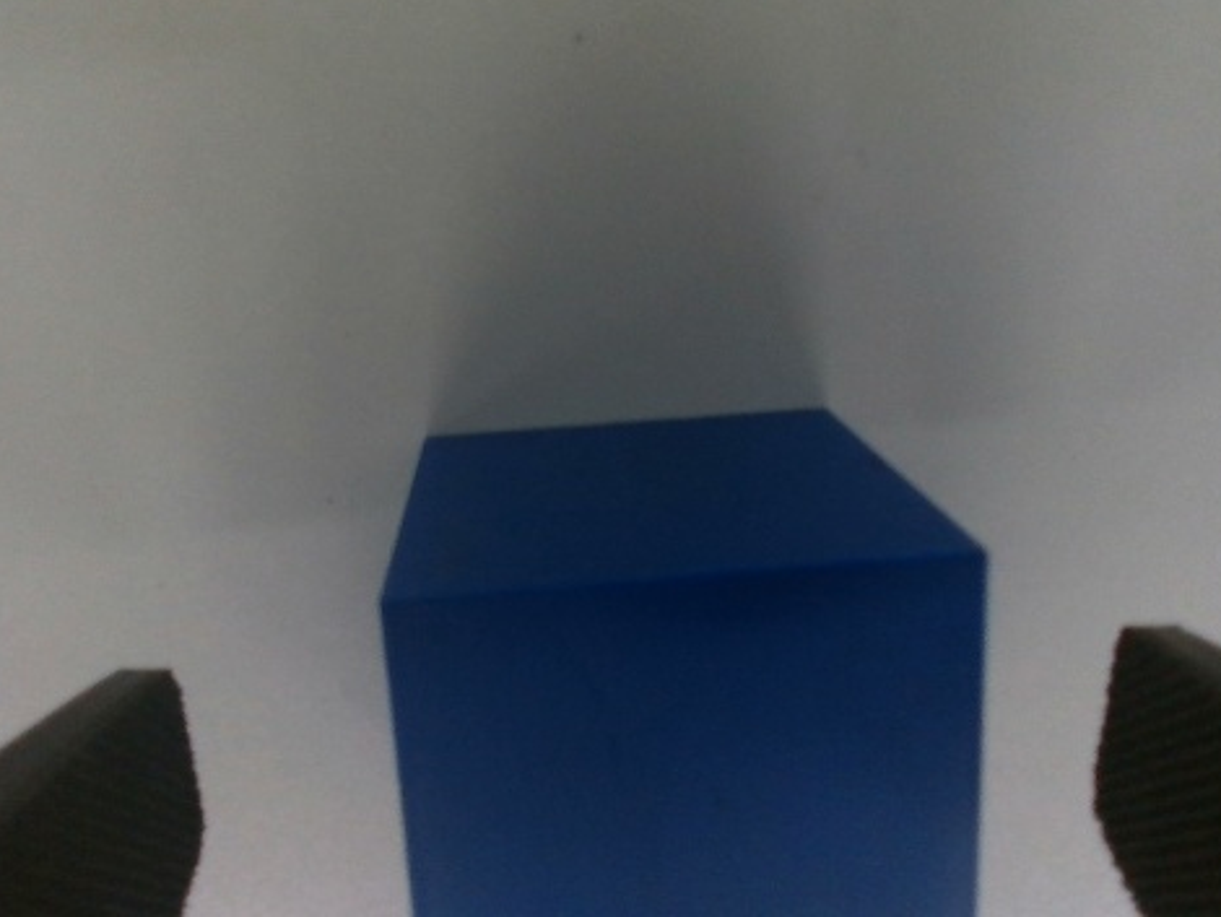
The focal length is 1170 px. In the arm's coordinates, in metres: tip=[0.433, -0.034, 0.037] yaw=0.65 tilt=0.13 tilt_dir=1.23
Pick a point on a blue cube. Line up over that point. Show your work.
Blue cube: at (679, 663)
Going straight down, the gripper lands at: (633, 756)
Error right in the picture ≈ 0.004 m
Error up in the picture ≈ 0.013 m
Picture right, in the arm's axes = (cos(yaw), sin(yaw)) = (cos(0.65), sin(0.65)) = (0.796, 0.605)
Picture up, in the arm's axes = (-sin(yaw), cos(yaw)) = (-0.605, 0.796)
Move = error right · picture right + error up · picture up = 0.004 · (0.796, 0.605) + 0.013 · (-0.605, 0.796) = (-0.005, 0.013) m
New position = tip + move = (0.433, -0.034) + (-0.005, 0.013) = (0.428, -0.021) m
Length of the move = √((-0.005)² + 0.013²) = 0.014 m
Lined up before moving (within 0.02 m)? 0.014 < 0.02, so yes
